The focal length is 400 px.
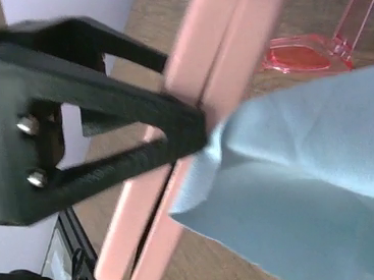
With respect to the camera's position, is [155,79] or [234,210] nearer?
[234,210]

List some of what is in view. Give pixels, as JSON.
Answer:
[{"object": "cloth", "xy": [329, 177]}]

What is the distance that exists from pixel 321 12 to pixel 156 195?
0.714ft

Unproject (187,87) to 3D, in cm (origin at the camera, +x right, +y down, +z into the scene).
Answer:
(0.0, -2.0, 15.5)

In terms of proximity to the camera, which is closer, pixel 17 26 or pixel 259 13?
pixel 259 13

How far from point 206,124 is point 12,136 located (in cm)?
7.4

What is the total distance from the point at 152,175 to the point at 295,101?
65 millimetres

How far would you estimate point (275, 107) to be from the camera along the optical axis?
0.152 meters

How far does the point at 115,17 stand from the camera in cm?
71.8

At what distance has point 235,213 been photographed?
0.538 feet

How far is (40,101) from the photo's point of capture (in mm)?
142

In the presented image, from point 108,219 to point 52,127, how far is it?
1.423 feet

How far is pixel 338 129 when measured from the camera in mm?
145

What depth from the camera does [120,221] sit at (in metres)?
0.179

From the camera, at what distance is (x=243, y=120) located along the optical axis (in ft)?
0.505

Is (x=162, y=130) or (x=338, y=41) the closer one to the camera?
(x=162, y=130)

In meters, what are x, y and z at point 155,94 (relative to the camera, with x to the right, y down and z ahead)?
(-0.012, -0.017, 0.153)

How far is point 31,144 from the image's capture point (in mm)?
145
